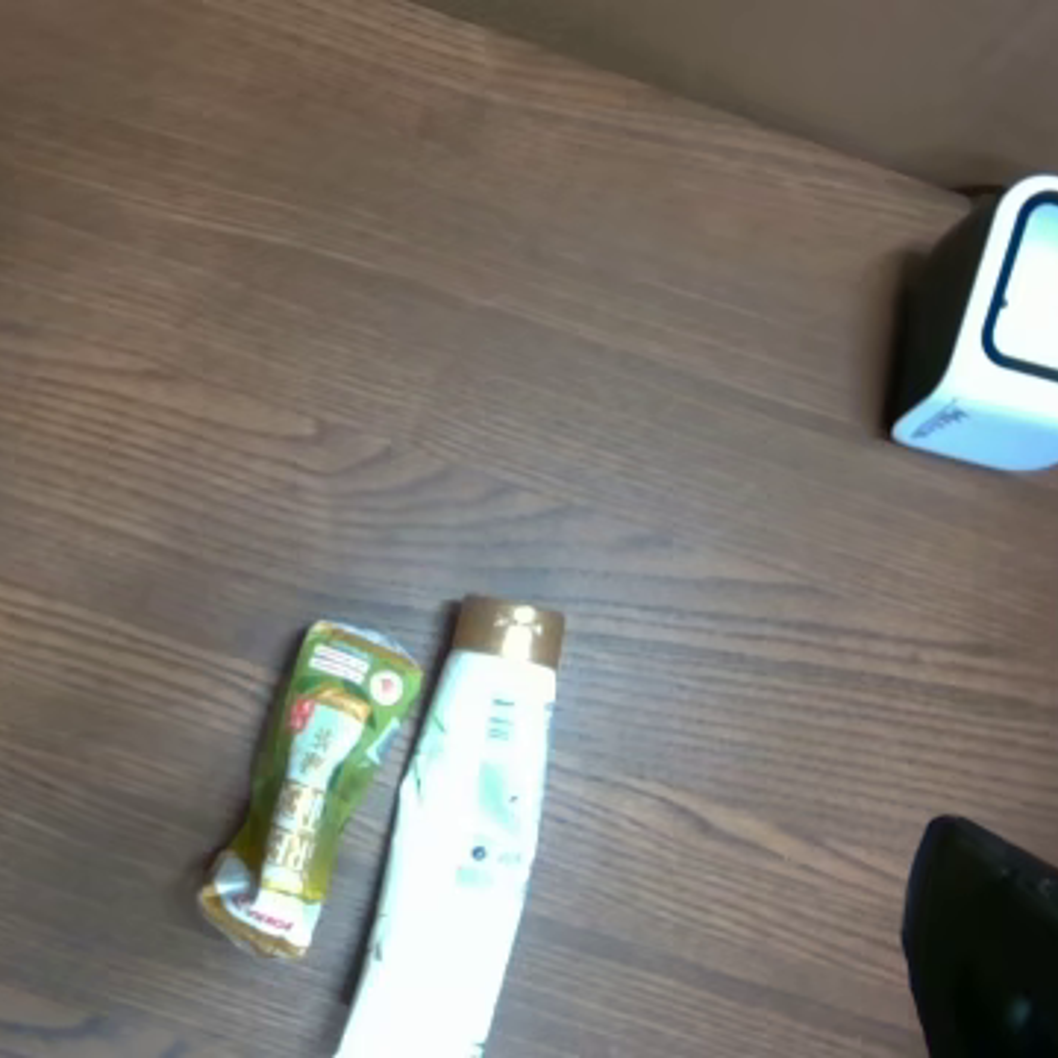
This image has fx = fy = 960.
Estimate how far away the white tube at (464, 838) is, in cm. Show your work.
Real span: about 5.9 cm
Edges: (398, 823), (533, 854)
Apparent span = sqrt((533 - 398)^2 + (854 - 823)^2) = 139 px
Depth = focal length * real span / apparent span = 960 * 5.9 / 139 = 40.7 cm
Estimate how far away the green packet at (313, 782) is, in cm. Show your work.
Real span: about 13.7 cm
Edges: (246, 949), (375, 633)
Apparent span = sqrt((375 - 246)^2 + (949 - 633)^2) = 341 px
Depth = focal length * real span / apparent span = 960 * 13.7 / 341 = 38.6 cm
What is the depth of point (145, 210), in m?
0.487
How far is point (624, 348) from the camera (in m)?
0.502
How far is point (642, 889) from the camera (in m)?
0.443
